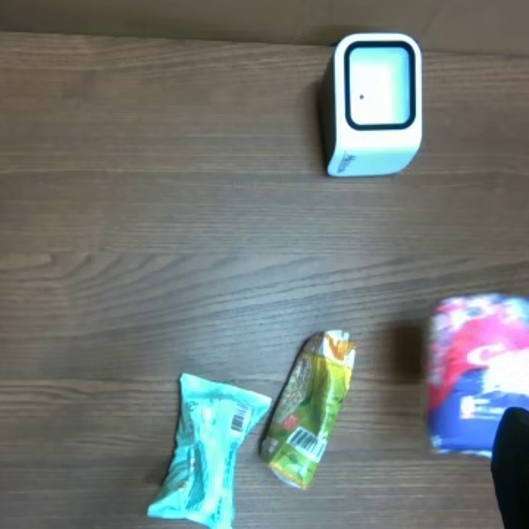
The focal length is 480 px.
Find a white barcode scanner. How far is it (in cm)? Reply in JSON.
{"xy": [371, 88], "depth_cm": 46.6}
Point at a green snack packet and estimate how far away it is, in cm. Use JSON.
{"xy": [318, 381], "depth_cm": 43.1}
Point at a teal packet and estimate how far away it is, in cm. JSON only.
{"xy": [224, 410], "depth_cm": 43.1}
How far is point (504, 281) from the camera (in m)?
0.52
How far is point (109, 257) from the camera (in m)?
0.48
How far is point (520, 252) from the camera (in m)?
0.53
